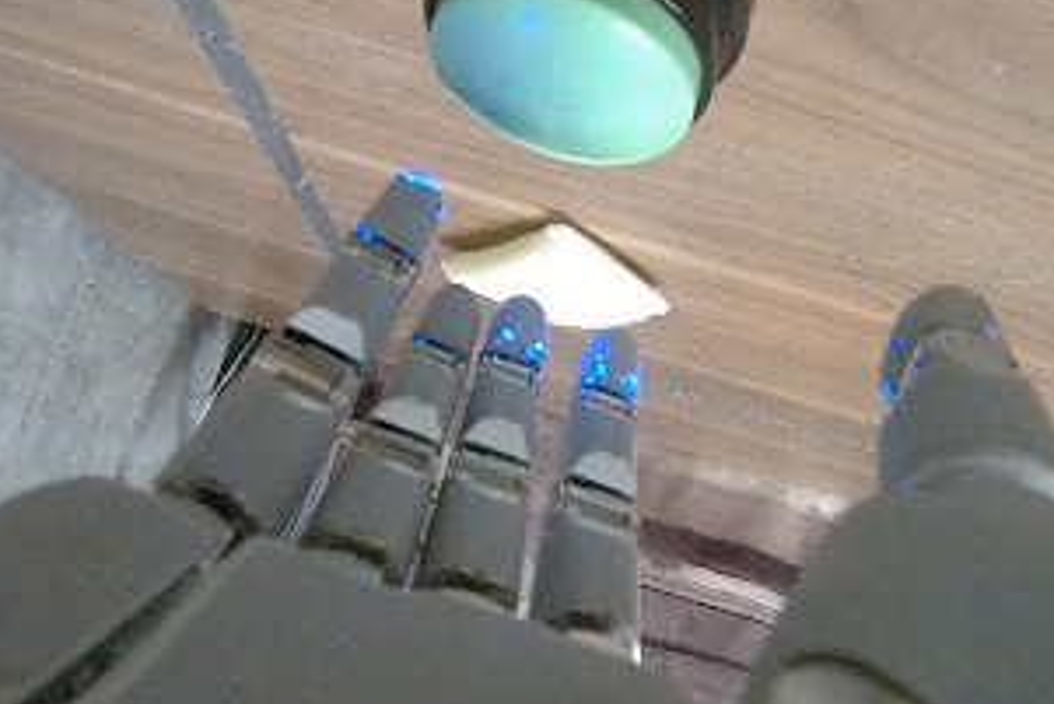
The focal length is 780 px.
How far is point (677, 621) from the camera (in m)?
0.811
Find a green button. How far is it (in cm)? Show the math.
Pixel: (569, 61)
Edges: (437, 16), (696, 102)
Apparent span = √((696 - 437)² + (102 - 16)²) = 273 px
True span ≈ 6.5 cm
Depth = focal length × true span / apparent span = 780 × 6.5 / 273 = 18.6 cm
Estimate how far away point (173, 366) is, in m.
0.880
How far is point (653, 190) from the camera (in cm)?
30.9
